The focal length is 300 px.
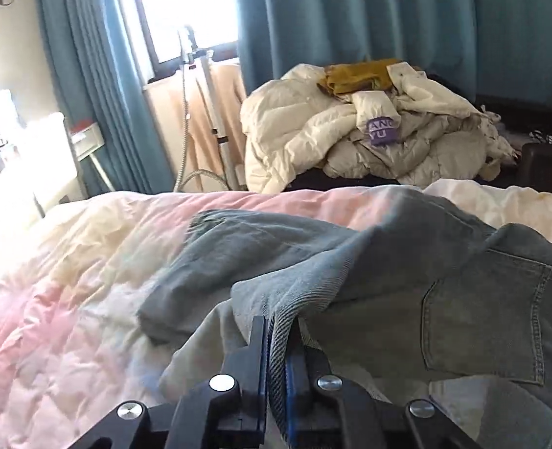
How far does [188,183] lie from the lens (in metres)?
1.679

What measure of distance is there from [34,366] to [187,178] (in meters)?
1.355

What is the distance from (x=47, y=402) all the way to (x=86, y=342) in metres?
0.110

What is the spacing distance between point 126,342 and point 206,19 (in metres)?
1.631

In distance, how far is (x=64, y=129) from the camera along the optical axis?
1131 mm

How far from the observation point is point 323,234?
392 mm

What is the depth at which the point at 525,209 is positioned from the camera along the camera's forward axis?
364mm

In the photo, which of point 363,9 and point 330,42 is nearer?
point 363,9

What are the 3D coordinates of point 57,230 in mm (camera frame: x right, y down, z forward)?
(-505, 5, 561)

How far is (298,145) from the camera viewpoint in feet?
3.026

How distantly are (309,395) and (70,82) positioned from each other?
216.5 cm

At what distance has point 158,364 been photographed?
305mm

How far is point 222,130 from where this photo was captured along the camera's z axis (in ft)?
4.162

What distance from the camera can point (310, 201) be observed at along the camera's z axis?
487 millimetres

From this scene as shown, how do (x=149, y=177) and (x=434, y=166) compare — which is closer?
(x=434, y=166)

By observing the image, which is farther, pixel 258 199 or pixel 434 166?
pixel 434 166

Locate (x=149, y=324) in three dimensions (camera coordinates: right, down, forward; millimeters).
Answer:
(-151, 117, 322)

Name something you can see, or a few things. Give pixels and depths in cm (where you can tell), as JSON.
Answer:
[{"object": "duvet", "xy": [34, 309], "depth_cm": 37.9}, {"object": "jeans", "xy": [436, 304]}, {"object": "stand", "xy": [215, 106], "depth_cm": 119.7}]
